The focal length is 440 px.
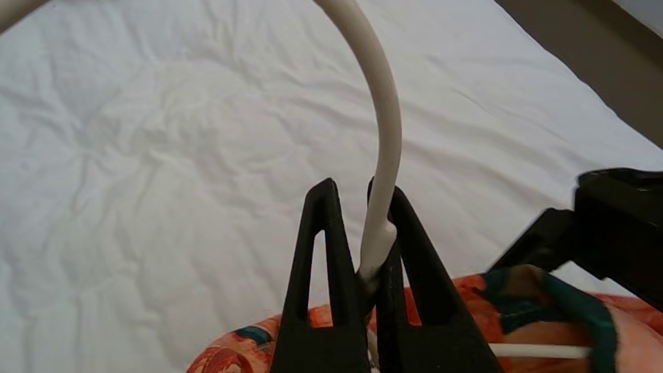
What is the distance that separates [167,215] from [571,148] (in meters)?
0.525

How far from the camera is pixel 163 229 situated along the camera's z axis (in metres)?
0.505

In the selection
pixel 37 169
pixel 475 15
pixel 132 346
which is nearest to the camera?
pixel 132 346

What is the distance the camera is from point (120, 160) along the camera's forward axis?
0.555 metres

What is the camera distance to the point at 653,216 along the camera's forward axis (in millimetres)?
184

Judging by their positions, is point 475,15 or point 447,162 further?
point 475,15

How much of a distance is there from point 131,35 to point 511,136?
0.578 meters

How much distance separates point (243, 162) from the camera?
56.3 centimetres

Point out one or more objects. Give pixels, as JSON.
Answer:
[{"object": "cream hanger", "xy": [386, 133]}]

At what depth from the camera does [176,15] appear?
0.710 metres

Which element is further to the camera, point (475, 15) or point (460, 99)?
point (475, 15)

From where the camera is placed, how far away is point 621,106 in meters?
1.400

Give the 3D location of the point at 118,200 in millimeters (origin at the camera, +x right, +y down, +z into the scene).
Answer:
(-256, 18, 522)

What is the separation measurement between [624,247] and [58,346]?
1.592 feet

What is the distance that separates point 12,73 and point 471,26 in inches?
27.38

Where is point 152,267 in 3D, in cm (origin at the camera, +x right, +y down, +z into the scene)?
(-19.9, 9.0, 47.9)

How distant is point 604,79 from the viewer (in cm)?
143.2

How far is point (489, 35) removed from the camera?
72.1 cm
